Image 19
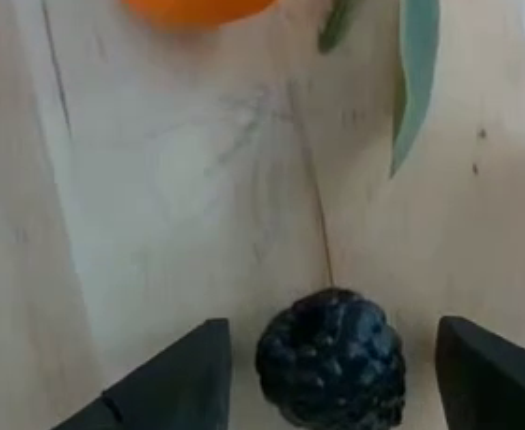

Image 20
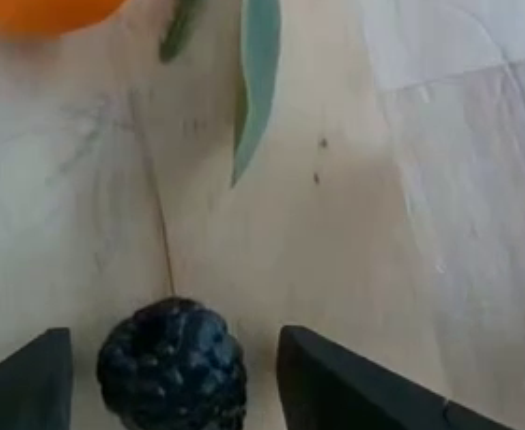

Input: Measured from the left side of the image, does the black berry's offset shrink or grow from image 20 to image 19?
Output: grow
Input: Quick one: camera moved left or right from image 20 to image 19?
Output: left
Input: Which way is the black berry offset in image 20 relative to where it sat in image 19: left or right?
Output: left
